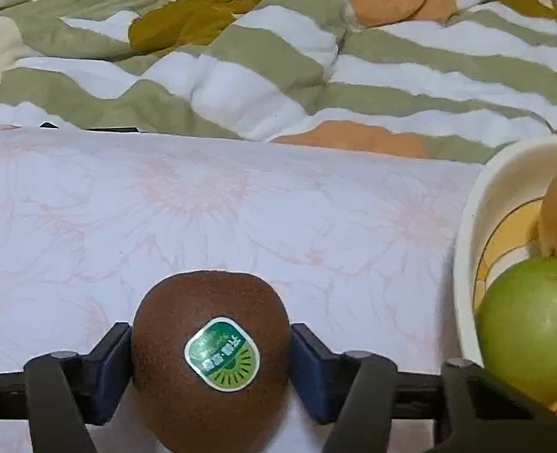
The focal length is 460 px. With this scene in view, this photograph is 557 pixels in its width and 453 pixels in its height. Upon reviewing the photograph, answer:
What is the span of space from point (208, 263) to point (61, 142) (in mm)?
112

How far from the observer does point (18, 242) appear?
185mm

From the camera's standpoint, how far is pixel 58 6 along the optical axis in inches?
23.55

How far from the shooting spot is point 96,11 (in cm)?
59.2

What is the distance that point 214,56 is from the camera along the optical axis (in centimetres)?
48.4

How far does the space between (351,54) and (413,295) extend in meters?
0.503

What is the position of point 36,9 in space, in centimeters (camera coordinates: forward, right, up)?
(58.8, -35.7, 33.6)

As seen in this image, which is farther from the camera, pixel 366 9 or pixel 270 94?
pixel 366 9

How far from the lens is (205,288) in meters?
0.132

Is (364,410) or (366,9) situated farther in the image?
(366,9)

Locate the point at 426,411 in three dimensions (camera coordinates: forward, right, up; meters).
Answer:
(0.094, 0.034, -0.040)

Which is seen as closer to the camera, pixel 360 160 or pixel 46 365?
pixel 46 365

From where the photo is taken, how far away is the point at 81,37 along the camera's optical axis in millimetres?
557

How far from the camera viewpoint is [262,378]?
0.128 metres

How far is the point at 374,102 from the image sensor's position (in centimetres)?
54.7

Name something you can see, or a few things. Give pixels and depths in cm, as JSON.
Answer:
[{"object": "kiwi", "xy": [210, 364], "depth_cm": 12.3}]

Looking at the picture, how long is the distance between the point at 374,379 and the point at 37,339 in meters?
0.135

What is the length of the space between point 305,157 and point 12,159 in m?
0.153
